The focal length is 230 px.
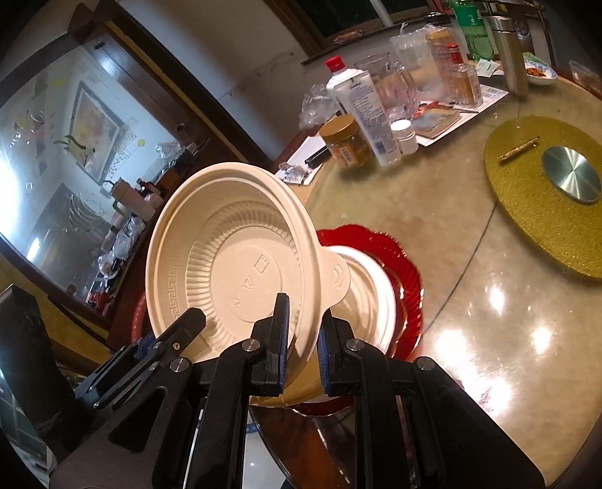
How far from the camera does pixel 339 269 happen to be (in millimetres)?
107

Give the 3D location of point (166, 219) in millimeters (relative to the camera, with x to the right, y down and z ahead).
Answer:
(-99, -20, 154)

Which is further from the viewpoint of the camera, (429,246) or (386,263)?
(429,246)

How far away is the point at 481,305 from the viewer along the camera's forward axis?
18.5cm

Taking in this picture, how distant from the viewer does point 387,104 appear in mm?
356

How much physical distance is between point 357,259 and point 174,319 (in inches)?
6.23

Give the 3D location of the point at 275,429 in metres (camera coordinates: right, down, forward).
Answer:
(-0.029, 0.237, 0.229)

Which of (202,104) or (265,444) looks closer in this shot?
(265,444)

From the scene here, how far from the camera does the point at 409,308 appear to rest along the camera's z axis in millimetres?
168

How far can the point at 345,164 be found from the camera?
378 mm

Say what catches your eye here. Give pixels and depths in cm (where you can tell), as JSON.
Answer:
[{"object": "red scalloped plate", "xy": [395, 260], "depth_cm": 19.8}, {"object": "bowl", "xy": [233, 256], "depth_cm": 17.2}, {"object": "white jug", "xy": [361, 109], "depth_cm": 28.0}, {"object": "round table", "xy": [489, 320], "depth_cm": 17.1}, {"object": "gold turntable mat", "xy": [546, 196]}]

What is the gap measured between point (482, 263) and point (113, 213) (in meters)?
1.300

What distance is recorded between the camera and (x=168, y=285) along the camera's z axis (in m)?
0.162

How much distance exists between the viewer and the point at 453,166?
0.296 metres

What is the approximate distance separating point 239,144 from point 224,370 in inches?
66.91

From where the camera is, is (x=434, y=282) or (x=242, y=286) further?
(x=434, y=282)

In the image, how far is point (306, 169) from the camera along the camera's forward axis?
0.511 meters

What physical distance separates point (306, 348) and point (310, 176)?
0.444 meters
